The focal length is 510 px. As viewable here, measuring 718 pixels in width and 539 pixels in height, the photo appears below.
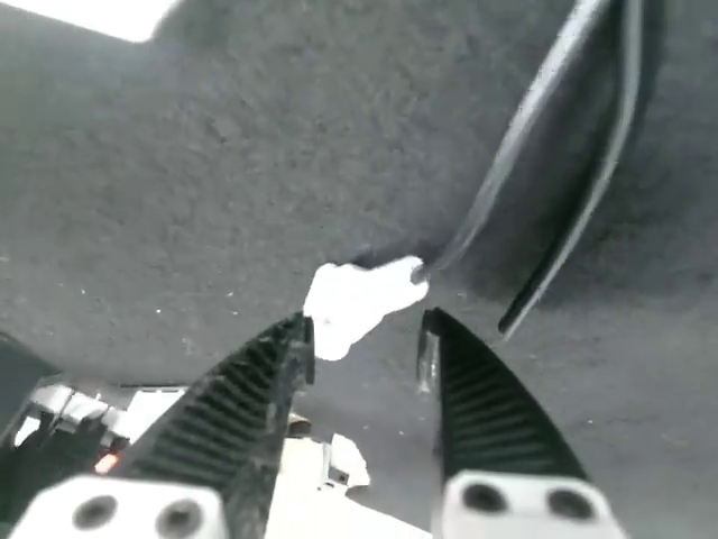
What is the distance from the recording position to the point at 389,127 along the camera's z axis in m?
0.100

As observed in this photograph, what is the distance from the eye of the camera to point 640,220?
103mm

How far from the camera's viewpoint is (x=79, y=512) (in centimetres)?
7.4

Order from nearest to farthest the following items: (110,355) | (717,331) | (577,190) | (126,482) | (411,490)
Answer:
(126,482) < (577,190) < (717,331) < (110,355) < (411,490)

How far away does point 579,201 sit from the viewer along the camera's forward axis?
0.103 m

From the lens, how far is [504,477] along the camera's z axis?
0.263 ft

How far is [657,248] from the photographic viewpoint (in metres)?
0.107

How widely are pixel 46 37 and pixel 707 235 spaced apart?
13.7 centimetres

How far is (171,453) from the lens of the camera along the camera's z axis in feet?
0.282

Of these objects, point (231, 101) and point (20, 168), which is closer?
point (231, 101)

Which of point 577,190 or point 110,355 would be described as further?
point 110,355

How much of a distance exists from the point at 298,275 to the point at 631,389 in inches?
4.09

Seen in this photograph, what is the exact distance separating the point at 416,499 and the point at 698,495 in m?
0.134

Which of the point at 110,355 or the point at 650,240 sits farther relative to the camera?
the point at 110,355

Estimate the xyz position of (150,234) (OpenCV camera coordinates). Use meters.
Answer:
(-0.057, -0.008, 0.145)

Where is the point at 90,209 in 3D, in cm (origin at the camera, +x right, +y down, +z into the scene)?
(-7.3, -1.5, 14.3)

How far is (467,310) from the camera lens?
139 millimetres

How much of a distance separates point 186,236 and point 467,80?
8.9cm

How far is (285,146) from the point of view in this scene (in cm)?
10.9

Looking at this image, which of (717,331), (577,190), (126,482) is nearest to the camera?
(126,482)

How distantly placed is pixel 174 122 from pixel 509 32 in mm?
71

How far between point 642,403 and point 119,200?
0.538 feet

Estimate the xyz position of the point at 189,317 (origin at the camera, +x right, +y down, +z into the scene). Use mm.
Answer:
(-57, 19, 178)
